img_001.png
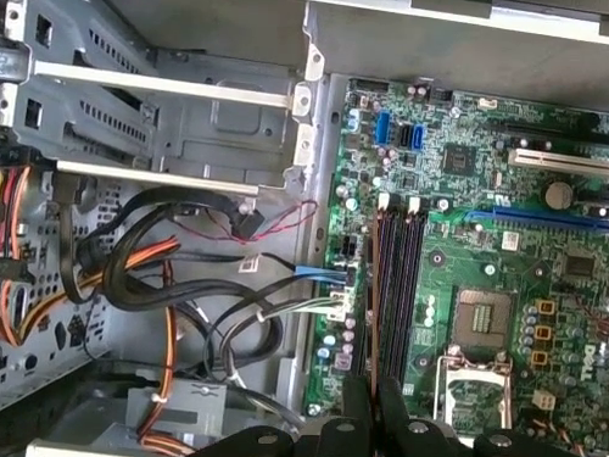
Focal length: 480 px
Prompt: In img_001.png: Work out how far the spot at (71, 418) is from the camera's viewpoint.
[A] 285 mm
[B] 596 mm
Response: A

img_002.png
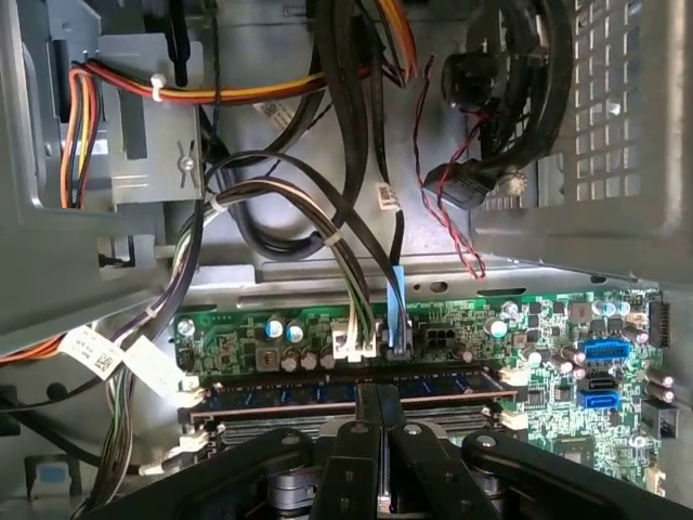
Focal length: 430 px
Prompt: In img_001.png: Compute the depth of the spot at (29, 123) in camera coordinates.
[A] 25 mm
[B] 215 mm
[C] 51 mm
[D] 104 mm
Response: B

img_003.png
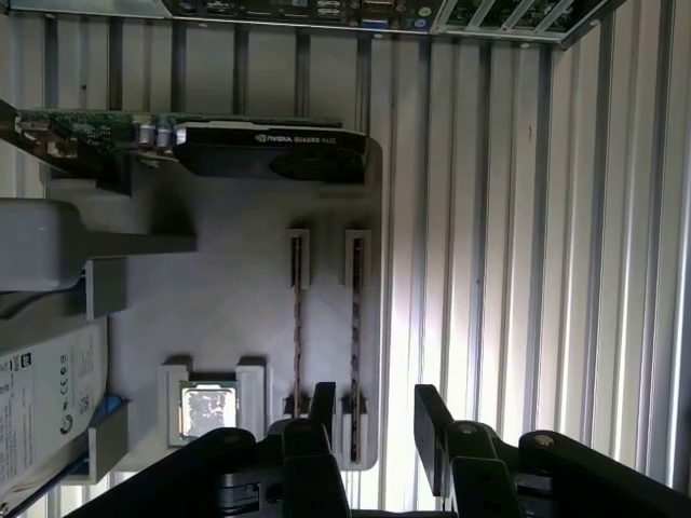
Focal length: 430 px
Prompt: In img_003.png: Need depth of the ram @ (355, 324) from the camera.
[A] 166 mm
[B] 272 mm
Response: B

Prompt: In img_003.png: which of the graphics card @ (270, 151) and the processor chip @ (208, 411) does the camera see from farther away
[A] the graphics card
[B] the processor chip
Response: B

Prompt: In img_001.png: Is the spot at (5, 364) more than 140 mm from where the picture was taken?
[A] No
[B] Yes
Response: B

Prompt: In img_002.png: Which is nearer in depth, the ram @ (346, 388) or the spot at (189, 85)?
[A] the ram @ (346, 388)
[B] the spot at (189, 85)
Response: B

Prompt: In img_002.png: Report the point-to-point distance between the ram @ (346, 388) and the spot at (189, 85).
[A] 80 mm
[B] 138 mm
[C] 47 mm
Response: B

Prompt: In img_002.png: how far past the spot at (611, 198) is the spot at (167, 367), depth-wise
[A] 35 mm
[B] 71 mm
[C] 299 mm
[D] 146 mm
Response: B

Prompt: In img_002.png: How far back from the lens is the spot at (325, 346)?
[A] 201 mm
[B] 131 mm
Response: A

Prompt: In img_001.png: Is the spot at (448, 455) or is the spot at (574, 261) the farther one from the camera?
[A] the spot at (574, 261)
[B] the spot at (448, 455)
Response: A

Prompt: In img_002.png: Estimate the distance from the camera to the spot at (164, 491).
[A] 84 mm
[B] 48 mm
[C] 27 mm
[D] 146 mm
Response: A

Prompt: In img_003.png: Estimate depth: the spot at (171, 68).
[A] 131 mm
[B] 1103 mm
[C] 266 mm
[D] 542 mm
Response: C

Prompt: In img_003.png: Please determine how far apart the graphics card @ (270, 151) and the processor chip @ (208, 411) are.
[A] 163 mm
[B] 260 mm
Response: A

